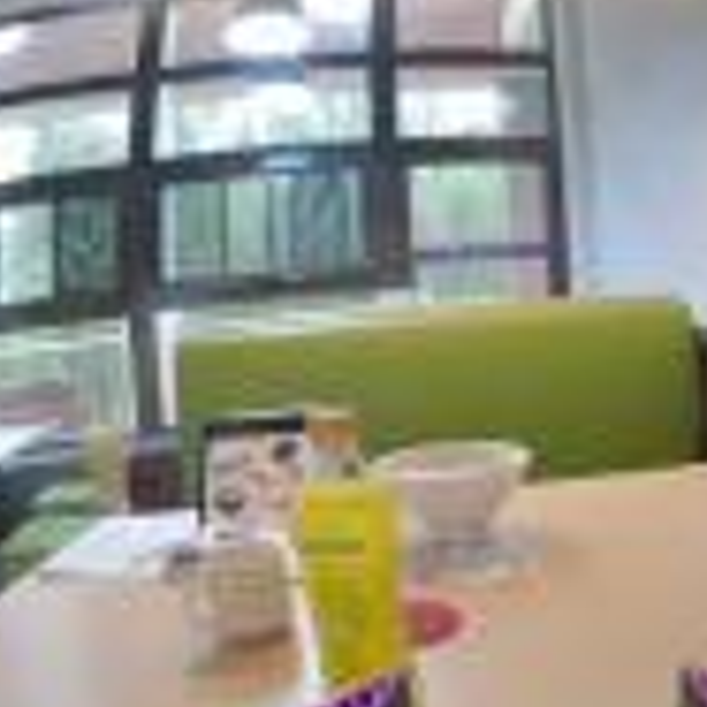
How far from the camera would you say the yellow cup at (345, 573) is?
roughly 37 cm
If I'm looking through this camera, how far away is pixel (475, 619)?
roughly 55 cm
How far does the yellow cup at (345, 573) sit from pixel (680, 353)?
roughly 140 cm
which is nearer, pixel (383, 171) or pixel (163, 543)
pixel (163, 543)
